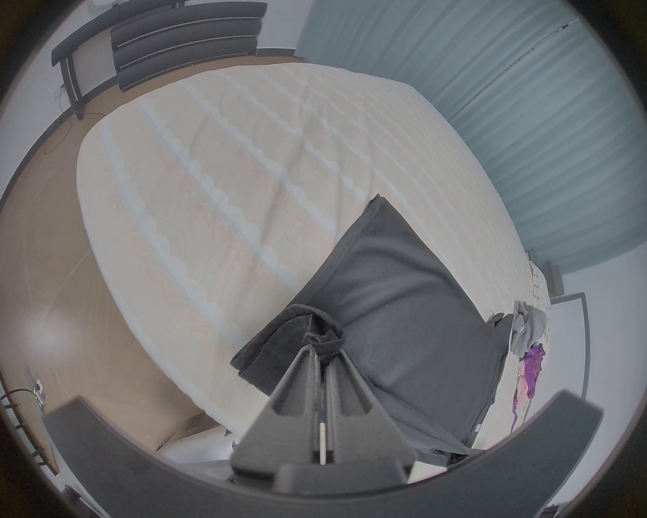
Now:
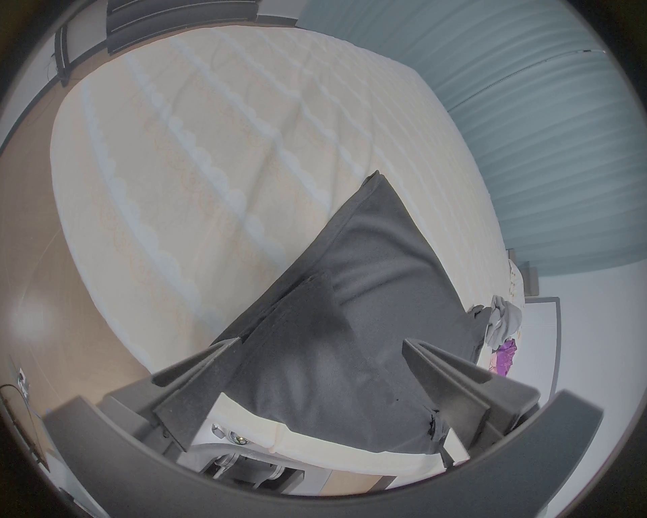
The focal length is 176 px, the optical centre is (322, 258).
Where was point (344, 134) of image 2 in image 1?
[345, 163]
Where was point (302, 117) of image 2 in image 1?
[305, 152]
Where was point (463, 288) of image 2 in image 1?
[481, 297]
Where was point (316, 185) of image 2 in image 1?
[322, 214]
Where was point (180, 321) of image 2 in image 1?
[205, 339]
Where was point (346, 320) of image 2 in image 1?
[356, 337]
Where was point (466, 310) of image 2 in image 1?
[485, 319]
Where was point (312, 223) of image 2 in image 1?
[320, 249]
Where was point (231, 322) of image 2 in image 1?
[251, 340]
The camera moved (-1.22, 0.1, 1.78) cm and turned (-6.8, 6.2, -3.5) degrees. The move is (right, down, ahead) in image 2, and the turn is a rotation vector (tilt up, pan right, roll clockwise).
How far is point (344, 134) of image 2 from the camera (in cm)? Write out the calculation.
Same point in image 1: (345, 163)
Lens distortion: too large to triangulate
Depth by eye ≈ 21.8 cm
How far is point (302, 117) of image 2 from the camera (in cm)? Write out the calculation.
Same point in image 1: (305, 152)
Lens distortion: too large to triangulate
Depth by eye ≈ 18.8 cm
